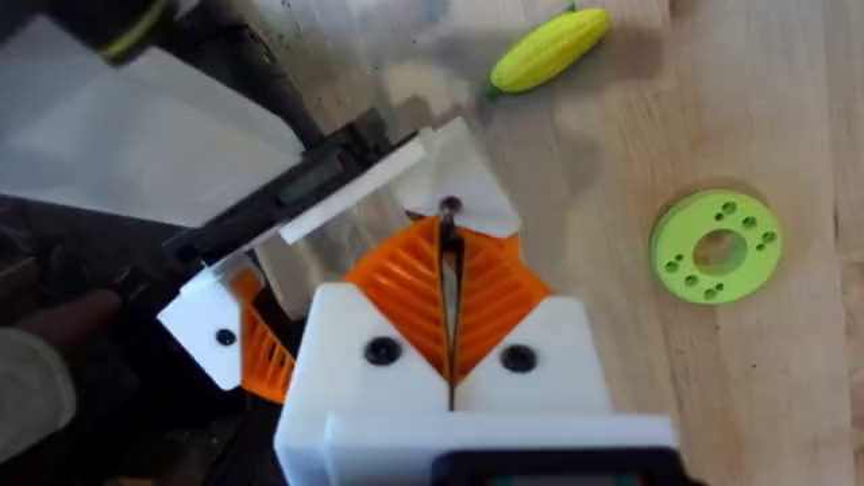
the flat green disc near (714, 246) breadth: 0.090 m
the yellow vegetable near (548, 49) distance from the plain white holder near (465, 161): 0.158 m
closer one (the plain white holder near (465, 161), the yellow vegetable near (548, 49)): the plain white holder
